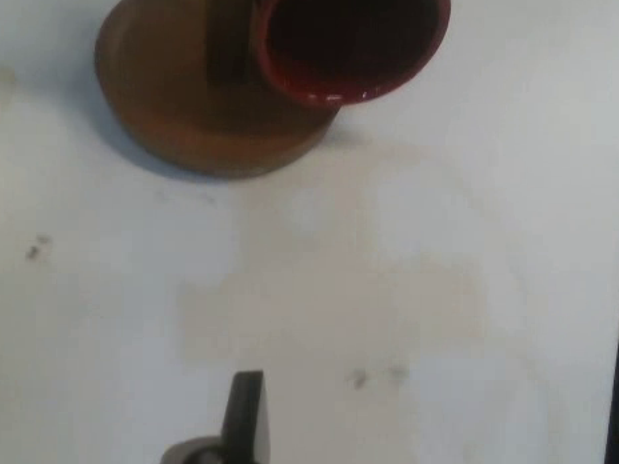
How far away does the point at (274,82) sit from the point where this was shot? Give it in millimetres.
The point at (274,82) sits about 411 millimetres away.

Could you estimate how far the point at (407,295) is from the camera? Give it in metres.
The point at (407,295) sits about 0.417 metres away.

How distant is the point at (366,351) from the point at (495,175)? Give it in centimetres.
About 13.9 centimetres, straight-line.

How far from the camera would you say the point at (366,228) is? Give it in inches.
Close to 17.1 inches.

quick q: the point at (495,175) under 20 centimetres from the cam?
nope

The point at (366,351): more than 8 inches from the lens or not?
yep

